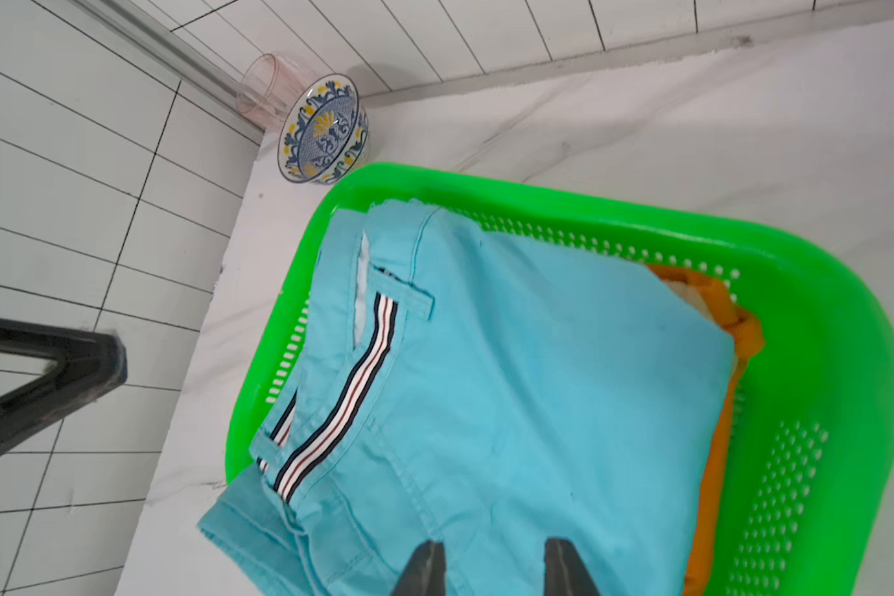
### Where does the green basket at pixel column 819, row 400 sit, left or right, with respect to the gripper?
The green basket at pixel column 819, row 400? right.

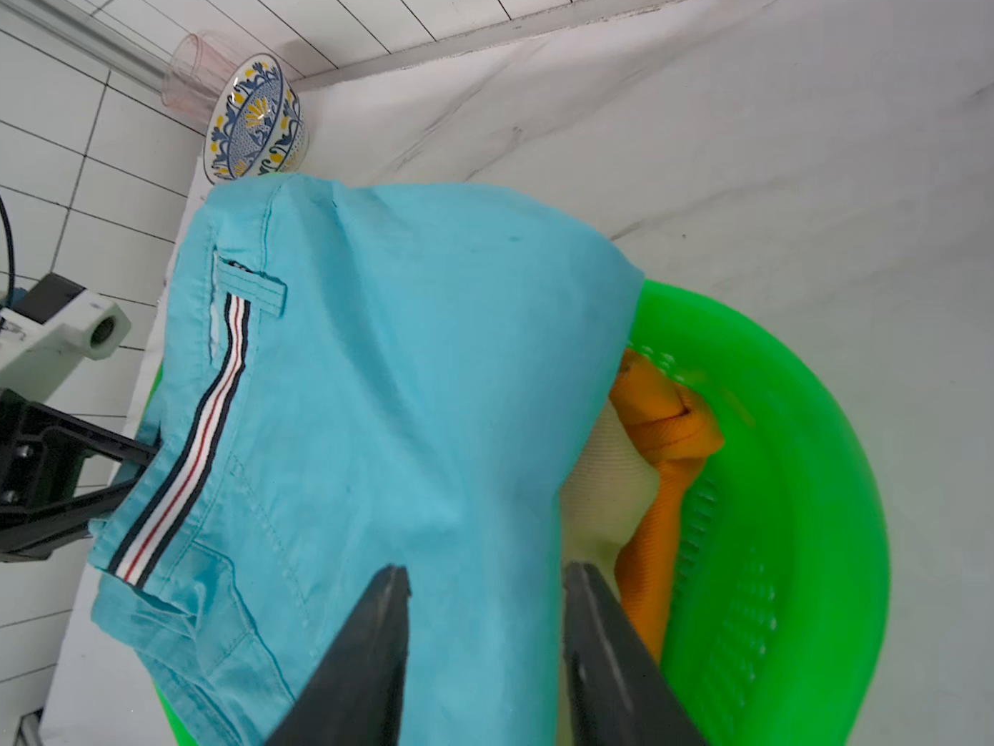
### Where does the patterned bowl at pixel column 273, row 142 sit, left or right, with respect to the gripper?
The patterned bowl at pixel column 273, row 142? left.

